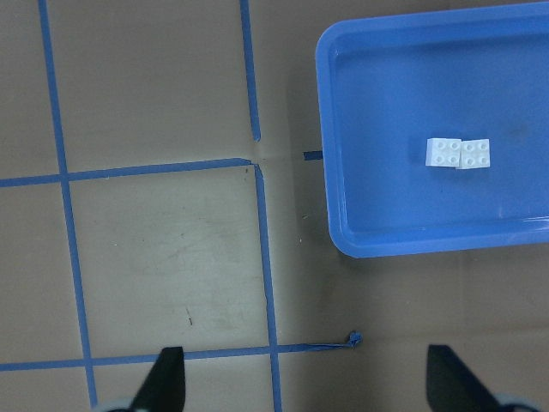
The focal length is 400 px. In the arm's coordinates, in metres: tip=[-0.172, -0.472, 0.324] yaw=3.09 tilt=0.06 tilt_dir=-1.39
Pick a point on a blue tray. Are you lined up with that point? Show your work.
Blue tray: at (405, 81)
Where the gripper would land: (293, 239)
Error right in the image ≈ 0.137 m
Error up in the image ≈ 0.187 m
Image right, in the arm's axes = (cos(yaw), sin(yaw)) = (cos(3.09), sin(3.09)) = (-0.999, 0.052)
Image up, in the arm's axes = (-sin(yaw), cos(yaw)) = (-0.052, -0.999)
Move = error right × image right + error up × image up = 0.137 × (-0.999, 0.052) + 0.187 × (-0.052, -0.999) = (-0.147, -0.180) m
New position = tip + move = (-0.172, -0.472) + (-0.147, -0.180) = (-0.319, -0.652) m
Distance to move = √((-0.147)² + (-0.180)²) = 0.232 m
Lined up (within 0.02 m)? 0.232 ≥ 0.02, so no
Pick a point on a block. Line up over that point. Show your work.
Block: at (443, 150)
Where the gripper would land: (293, 239)
Error right in the image ≈ 0.174 m
Error up in the image ≈ 0.103 m
Image right, in the arm's axes = (cos(yaw), sin(yaw)) = (cos(3.09), sin(3.09)) = (-0.999, 0.052)
Image up, in the arm's axes = (-sin(yaw), cos(yaw)) = (-0.052, -0.999)
Move = error right × image right + error up × image up = 0.174 × (-0.999, 0.052) + 0.103 × (-0.052, -0.999) = (-0.179, -0.094) m
New position = tip + move = (-0.172, -0.472) + (-0.179, -0.094) = (-0.351, -0.566) m
Distance to move = √((-0.179)² + (-0.094)²) = 0.202 m
Lined up to begin with (within 0.02 m)? 0.202 ≥ 0.02, so no
